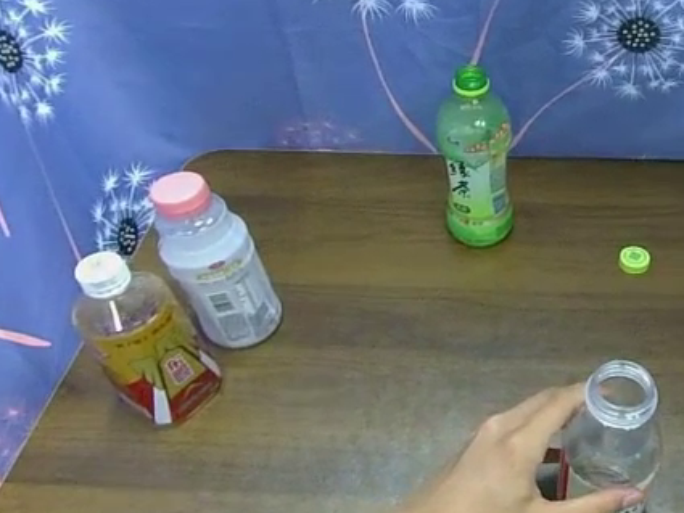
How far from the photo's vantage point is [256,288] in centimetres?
65.1

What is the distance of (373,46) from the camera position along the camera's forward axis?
727 millimetres

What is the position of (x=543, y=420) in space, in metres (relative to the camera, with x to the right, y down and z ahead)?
(0.121, 0.109, 0.444)

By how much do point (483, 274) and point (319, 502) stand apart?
0.261 metres

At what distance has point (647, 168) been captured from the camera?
0.777m

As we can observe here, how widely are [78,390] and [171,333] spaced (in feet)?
0.504

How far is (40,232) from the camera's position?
0.690 metres

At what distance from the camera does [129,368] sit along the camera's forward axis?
0.590 metres

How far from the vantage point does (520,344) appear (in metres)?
0.642

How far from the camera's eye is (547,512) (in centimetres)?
43.1

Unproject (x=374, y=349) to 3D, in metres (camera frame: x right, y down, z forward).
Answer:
(0.030, 0.088, 0.666)

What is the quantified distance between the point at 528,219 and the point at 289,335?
0.274 metres

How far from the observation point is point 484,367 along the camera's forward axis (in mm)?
635

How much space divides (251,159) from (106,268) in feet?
1.245

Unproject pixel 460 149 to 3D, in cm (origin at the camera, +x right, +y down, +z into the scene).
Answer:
(10.2, -10.3, 63.5)

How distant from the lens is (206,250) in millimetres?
601
